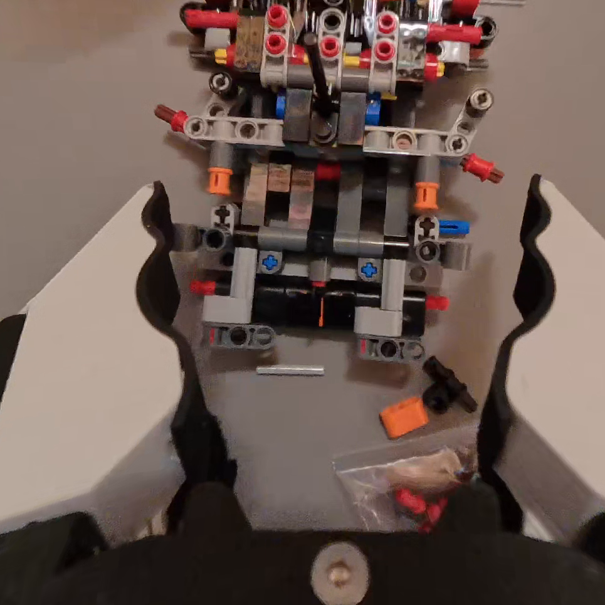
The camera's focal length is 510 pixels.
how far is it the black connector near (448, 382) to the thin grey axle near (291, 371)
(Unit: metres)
0.056

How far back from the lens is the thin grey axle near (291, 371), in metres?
0.186

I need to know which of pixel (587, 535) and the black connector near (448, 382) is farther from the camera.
black connector near (448, 382)

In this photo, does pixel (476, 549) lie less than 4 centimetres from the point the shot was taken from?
no

